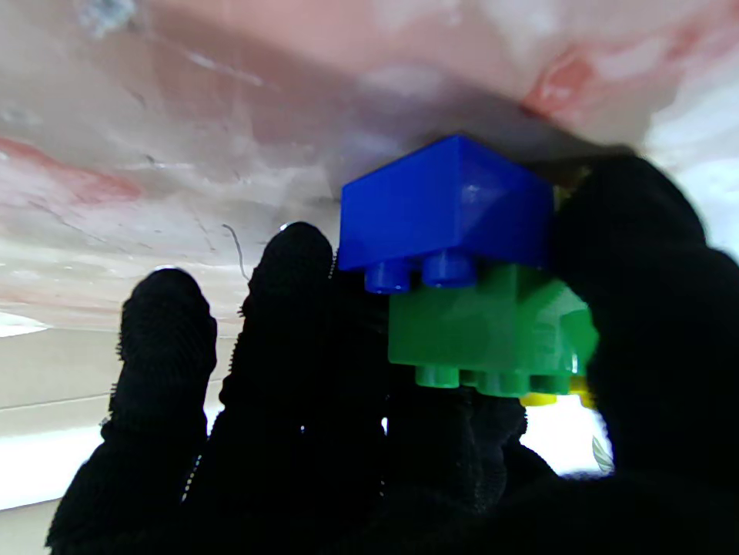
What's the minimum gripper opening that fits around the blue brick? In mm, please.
The blue brick measures 25 millimeters across.
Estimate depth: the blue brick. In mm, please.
The blue brick has a depth from the camera of 70 millimeters.
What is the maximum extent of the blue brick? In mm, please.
The longest visible dimension of the blue brick is 41 millimeters.
